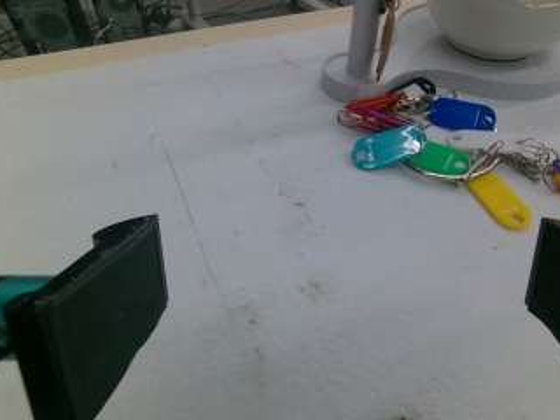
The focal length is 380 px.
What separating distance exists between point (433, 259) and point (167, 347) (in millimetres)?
139

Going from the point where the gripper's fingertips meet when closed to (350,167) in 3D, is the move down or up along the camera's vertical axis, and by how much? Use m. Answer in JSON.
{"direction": "up", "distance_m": 0.036}

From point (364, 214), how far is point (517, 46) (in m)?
0.20

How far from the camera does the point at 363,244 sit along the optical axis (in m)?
0.21

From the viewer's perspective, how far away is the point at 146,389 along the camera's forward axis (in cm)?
16.2

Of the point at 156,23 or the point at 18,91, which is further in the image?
the point at 156,23

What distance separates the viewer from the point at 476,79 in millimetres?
293

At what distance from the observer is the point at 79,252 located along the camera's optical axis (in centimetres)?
20.7

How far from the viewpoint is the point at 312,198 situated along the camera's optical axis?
0.23 m

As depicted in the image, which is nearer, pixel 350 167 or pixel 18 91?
pixel 350 167

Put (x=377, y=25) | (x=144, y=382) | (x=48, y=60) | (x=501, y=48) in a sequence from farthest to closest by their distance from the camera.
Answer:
(x=48, y=60)
(x=501, y=48)
(x=377, y=25)
(x=144, y=382)

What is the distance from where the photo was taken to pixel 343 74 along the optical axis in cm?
29.8

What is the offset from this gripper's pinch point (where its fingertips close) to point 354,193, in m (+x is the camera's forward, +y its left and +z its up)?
(0.119, -0.028, 0.018)

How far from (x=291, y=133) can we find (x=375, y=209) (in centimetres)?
8.6

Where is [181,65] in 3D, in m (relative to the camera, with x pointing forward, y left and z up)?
(0.331, 0.084, 0.123)

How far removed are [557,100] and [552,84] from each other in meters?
0.01

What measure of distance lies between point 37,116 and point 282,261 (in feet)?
0.71

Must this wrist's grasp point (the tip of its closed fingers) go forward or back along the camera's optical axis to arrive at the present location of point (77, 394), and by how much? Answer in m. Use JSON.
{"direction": "back", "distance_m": 0.053}

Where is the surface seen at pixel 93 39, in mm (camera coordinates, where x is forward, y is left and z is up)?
(1423, 673, 619)

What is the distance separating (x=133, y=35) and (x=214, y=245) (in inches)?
60.98

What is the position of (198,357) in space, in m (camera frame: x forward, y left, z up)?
(0.170, 0.035, -0.065)

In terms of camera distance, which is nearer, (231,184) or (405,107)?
(231,184)

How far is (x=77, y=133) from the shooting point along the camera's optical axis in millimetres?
271

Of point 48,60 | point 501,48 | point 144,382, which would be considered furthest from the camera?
point 48,60

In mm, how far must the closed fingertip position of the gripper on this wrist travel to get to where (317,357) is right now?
80

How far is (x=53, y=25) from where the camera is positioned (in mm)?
1242

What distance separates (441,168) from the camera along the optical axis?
0.772 ft
